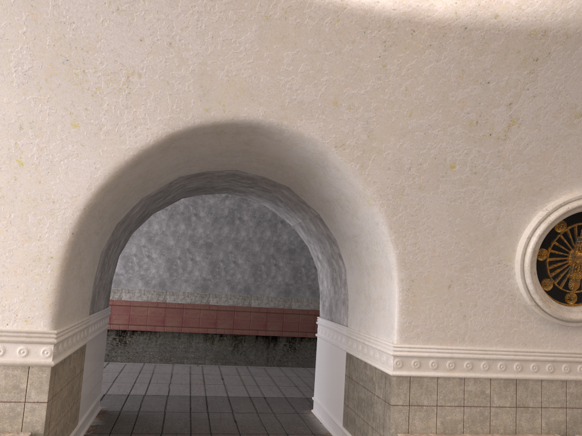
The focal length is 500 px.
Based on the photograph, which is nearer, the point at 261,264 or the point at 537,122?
the point at 537,122

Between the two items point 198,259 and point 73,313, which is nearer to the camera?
point 73,313

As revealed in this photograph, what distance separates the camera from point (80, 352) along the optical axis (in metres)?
4.75

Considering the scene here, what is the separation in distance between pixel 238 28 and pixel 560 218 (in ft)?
10.1

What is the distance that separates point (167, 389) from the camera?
24.2ft

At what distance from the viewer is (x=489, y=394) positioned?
4.38 m

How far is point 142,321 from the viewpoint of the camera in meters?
11.6

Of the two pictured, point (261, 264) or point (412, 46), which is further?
point (261, 264)

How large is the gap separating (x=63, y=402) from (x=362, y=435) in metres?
2.70

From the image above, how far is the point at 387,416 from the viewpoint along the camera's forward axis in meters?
4.26

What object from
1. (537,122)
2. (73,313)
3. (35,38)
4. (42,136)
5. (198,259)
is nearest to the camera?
(35,38)

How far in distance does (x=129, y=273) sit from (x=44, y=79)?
8.84 meters

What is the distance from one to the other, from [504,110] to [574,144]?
75 centimetres

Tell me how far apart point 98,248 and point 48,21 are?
2324 mm

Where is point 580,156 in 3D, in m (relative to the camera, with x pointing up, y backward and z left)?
(0.51, -4.17, -2.39)

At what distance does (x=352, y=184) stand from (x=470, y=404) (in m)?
2.16

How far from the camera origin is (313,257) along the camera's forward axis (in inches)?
271

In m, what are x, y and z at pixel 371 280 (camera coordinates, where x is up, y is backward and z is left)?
(-0.59, -4.81, -0.77)

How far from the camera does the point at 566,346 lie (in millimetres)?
4574

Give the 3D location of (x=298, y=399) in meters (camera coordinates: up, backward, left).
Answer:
(-2.60, -7.21, -0.10)

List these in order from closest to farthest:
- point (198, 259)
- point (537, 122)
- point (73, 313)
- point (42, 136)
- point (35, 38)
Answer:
point (35, 38) → point (42, 136) → point (537, 122) → point (73, 313) → point (198, 259)

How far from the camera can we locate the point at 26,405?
3672mm

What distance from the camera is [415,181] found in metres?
4.07
